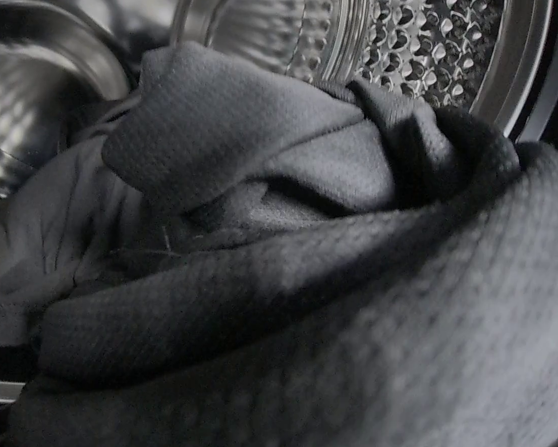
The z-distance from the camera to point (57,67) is 14.1 cm.
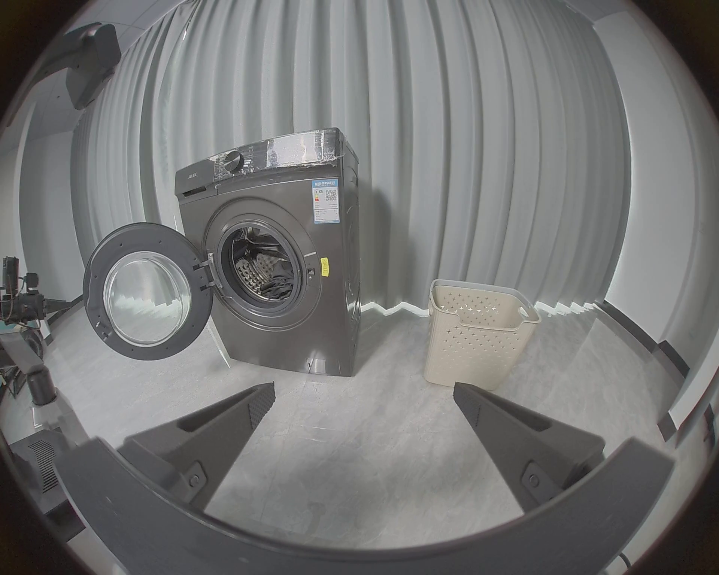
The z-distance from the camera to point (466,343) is 57.4 cm.
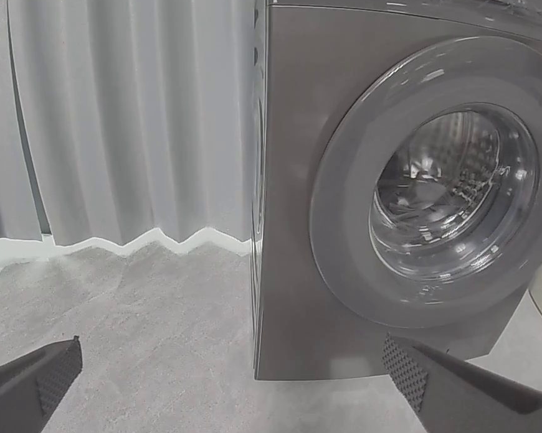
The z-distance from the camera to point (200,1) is 72.6 cm.
